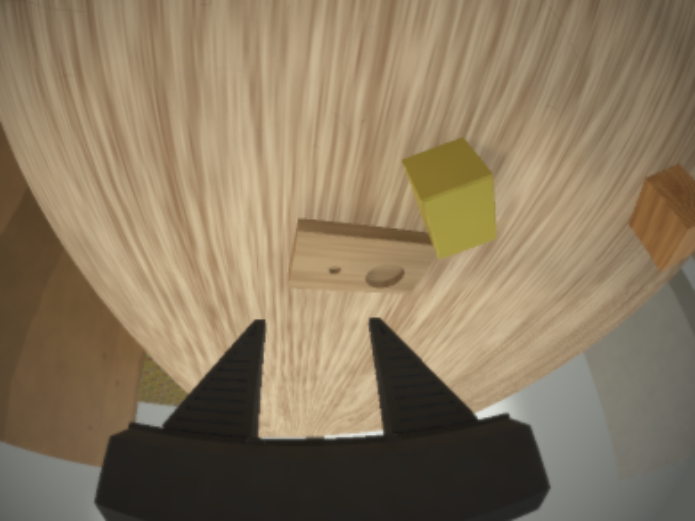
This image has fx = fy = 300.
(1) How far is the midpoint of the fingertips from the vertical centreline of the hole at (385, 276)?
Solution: 1.9 inches
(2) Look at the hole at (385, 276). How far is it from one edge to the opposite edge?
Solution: 0.9 inches
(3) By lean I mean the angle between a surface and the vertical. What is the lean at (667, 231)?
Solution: 0 deg
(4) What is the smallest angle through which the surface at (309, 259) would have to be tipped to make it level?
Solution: 0 deg
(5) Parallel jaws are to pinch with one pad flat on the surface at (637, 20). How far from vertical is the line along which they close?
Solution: 0 deg
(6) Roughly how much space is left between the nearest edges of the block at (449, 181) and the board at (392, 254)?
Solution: 0.4 inches
